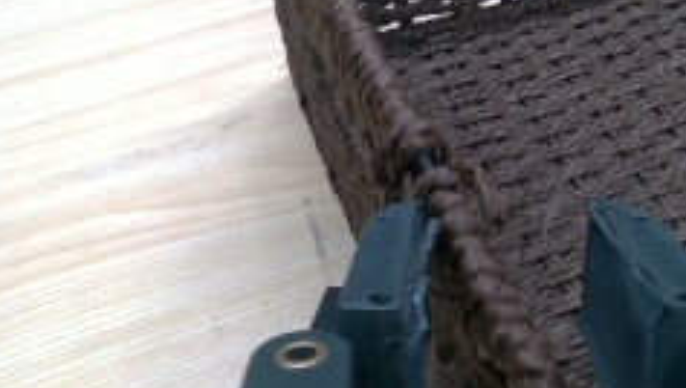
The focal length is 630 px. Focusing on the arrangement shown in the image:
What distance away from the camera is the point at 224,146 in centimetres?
28.7

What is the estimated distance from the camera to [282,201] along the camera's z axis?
26.4 cm

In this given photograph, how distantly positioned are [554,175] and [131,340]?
16.9 centimetres

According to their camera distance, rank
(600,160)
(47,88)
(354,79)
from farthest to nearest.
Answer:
(47,88)
(600,160)
(354,79)

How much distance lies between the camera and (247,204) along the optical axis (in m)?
0.27

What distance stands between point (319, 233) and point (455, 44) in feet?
0.35

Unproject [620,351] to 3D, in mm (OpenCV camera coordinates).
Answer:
(39, 22, 82)

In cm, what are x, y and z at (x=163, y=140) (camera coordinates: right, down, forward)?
(-7.8, -2.3, 29.4)

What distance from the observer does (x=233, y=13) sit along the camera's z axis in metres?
0.34

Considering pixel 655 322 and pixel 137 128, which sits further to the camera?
pixel 137 128

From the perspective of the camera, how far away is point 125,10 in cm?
35.5

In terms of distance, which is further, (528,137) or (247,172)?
(247,172)

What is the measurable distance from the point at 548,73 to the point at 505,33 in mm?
32

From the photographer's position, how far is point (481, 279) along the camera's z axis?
89 millimetres

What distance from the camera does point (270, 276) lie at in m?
0.24

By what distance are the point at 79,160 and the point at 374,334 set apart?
0.824 ft

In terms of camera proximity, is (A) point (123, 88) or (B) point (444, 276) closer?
(B) point (444, 276)

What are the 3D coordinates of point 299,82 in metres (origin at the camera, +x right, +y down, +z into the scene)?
(-0.017, -0.047, 0.273)

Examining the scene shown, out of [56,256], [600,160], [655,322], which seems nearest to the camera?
[655,322]

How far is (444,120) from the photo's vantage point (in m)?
0.26

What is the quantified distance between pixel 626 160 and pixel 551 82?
0.167 ft

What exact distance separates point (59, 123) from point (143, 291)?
0.349 ft

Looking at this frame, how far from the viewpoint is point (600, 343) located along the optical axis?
0.09 meters
